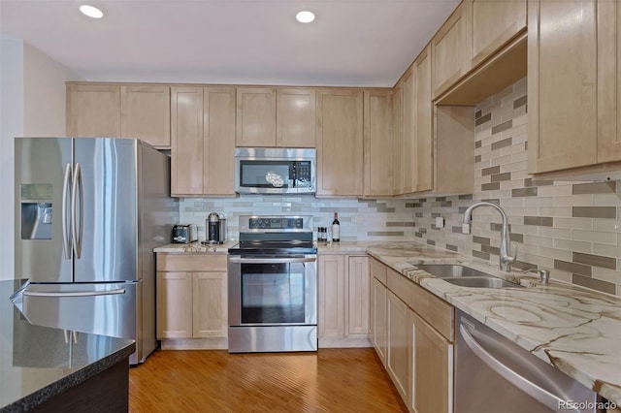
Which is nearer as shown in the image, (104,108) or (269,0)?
(269,0)

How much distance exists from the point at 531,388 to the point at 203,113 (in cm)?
310

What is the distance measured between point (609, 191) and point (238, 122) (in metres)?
2.76

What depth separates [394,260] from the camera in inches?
83.7

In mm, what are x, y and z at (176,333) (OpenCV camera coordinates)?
(-1206, 1136, 2764)

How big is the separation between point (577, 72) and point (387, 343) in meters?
1.93

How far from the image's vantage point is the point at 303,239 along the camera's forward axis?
3285 millimetres

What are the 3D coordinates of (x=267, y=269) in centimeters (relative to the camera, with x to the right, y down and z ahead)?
(-38, 55, 273)

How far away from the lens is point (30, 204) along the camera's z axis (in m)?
2.41

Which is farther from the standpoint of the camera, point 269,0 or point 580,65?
point 269,0

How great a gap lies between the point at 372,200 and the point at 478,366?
92.6 inches

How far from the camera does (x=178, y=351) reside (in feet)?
9.19

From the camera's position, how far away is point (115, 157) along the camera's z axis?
2.46m

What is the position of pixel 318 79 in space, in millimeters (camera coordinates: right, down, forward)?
(84, -1284, 3123)

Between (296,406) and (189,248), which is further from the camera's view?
(189,248)

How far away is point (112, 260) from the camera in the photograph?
96.5 inches

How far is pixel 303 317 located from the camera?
276cm

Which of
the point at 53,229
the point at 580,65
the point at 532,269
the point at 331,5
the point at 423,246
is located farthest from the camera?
the point at 423,246

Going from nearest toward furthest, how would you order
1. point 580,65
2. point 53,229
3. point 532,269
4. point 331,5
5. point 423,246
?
point 580,65 → point 532,269 → point 331,5 → point 53,229 → point 423,246

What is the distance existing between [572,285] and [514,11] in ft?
4.12

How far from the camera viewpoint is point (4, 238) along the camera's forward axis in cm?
249

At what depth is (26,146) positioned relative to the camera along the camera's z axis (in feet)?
7.83

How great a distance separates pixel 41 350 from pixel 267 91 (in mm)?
2800
